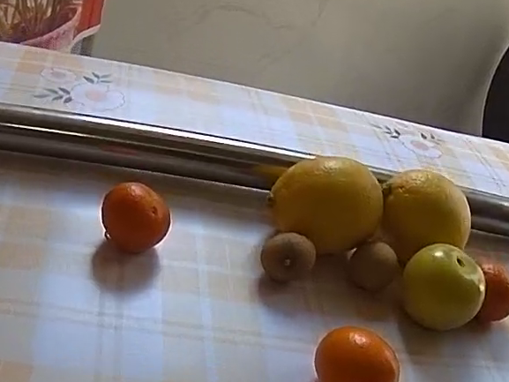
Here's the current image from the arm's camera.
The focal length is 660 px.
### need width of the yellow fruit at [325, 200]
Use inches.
2.5 inches.

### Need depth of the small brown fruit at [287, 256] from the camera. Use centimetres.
33.4 centimetres.

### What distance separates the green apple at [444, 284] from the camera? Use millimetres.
323 millimetres.

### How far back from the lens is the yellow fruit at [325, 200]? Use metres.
0.344 metres.

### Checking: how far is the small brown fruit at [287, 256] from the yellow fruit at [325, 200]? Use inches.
1.5 inches.

